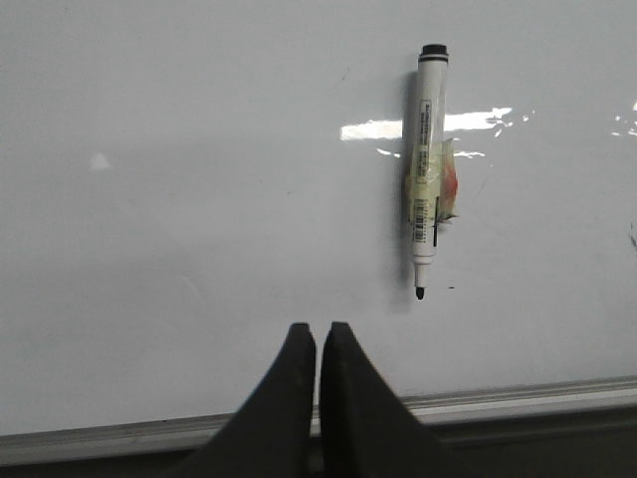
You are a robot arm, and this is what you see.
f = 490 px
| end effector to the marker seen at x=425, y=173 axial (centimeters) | 15.2 |
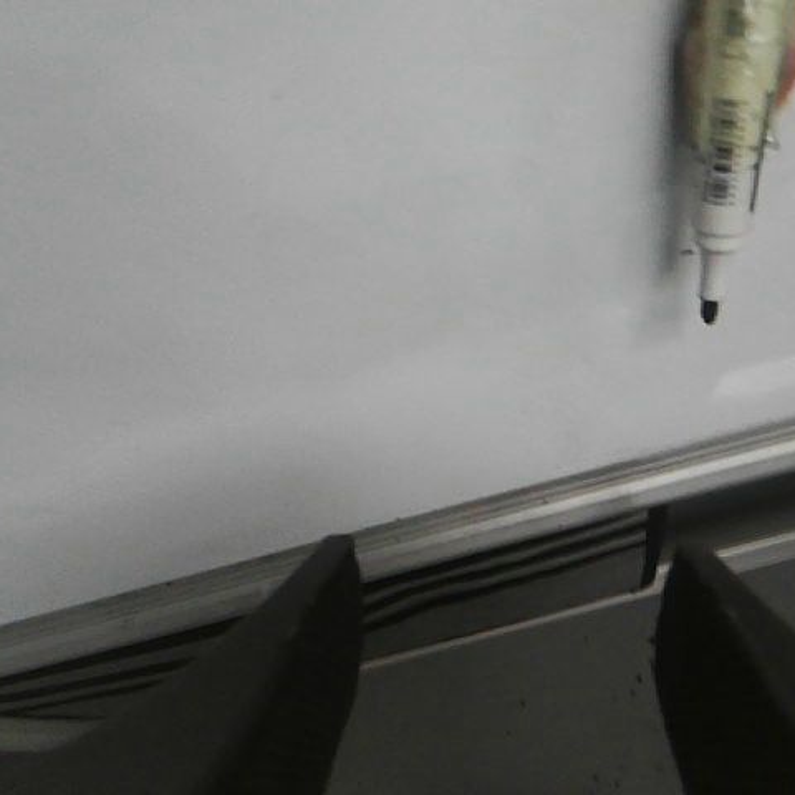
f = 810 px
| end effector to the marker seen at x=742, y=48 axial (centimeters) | 9.3 |
